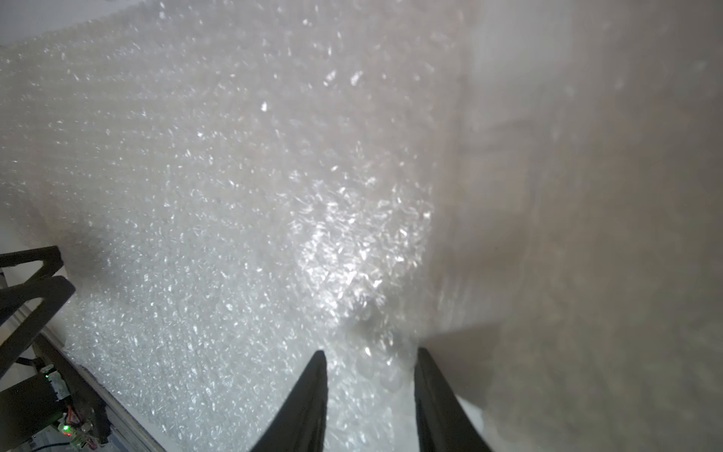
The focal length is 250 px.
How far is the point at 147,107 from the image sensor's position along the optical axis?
133 millimetres

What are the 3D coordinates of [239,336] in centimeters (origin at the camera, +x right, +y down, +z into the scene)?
(-7.1, 6.0, 14.2)

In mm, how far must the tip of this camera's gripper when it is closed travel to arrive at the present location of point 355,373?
20

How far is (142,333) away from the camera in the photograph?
0.637 feet

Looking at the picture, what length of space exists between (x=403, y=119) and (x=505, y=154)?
31mm

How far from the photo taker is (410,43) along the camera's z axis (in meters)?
0.074

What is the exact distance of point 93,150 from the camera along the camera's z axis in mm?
166

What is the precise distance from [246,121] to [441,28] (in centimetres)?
8.0

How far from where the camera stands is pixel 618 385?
0.232 ft

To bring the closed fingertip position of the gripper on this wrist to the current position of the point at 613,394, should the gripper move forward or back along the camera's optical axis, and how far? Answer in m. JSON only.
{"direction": "back", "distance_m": 0.024}

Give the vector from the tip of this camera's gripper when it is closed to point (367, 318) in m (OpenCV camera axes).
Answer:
(0.000, -0.015, 0.006)

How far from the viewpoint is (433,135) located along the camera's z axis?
7.6 centimetres

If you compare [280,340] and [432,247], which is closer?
[432,247]

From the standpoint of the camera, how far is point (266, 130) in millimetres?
102

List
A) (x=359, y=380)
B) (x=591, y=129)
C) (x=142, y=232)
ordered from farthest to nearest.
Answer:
(x=142, y=232), (x=359, y=380), (x=591, y=129)

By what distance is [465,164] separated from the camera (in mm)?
75

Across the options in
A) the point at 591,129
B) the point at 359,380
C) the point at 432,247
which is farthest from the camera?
the point at 359,380

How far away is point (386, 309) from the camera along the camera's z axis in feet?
0.318

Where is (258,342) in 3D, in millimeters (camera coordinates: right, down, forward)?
(-58, 60, 135)

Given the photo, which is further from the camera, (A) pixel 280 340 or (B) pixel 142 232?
(B) pixel 142 232

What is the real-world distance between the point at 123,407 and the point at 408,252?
0.365 m

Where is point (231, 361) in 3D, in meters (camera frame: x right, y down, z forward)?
(-0.080, 0.077, 0.150)

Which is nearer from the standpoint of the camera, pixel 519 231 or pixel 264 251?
pixel 519 231

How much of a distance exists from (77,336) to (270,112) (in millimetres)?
347

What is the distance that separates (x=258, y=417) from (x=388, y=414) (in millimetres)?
91

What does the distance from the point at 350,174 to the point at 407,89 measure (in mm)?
31

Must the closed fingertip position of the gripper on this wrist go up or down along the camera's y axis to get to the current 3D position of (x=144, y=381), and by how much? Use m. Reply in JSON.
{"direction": "down", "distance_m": 0.074}
